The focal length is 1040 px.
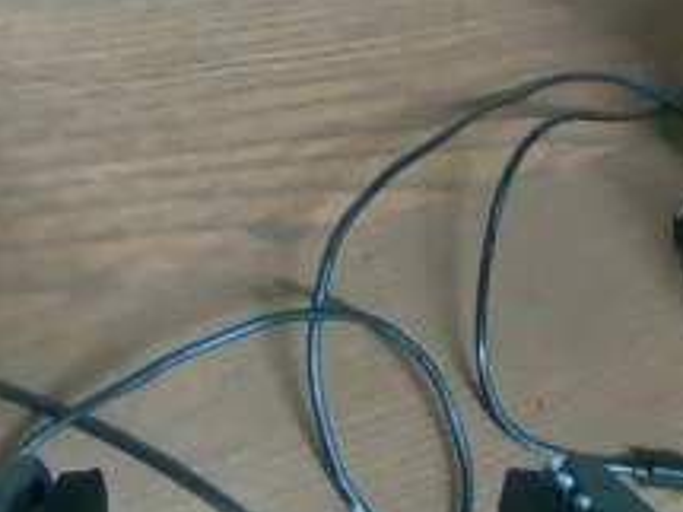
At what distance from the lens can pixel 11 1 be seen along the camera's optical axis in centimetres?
44.5

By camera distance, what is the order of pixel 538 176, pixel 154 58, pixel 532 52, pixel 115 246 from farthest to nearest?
pixel 532 52 → pixel 538 176 → pixel 154 58 → pixel 115 246

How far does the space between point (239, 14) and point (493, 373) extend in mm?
203

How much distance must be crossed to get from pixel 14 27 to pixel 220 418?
19.2 centimetres

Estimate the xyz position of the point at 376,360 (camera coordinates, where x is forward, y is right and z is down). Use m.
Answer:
(0.436, 0.014, 0.042)

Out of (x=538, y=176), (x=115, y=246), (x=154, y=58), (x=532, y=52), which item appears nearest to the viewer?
(x=115, y=246)

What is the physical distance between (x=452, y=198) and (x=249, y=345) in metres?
0.125

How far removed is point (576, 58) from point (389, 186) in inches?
5.74

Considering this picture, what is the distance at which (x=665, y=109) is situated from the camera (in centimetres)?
55.3

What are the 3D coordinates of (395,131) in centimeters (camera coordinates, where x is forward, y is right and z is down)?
(48.7, 2.5, -5.9)

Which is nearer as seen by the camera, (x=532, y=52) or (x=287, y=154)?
(x=287, y=154)

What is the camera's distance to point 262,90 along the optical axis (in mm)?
471

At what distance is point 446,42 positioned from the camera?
52.1 centimetres

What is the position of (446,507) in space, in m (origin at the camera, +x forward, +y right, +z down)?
(0.421, 0.041, 0.098)

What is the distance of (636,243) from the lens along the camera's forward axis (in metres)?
0.508

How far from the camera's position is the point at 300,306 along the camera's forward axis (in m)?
0.433

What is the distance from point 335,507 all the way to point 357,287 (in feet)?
0.303

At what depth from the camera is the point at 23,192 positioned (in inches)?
16.23

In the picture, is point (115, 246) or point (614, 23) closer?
point (115, 246)

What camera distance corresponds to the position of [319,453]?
16.23 inches

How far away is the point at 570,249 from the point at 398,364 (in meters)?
0.111

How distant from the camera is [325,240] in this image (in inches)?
17.73
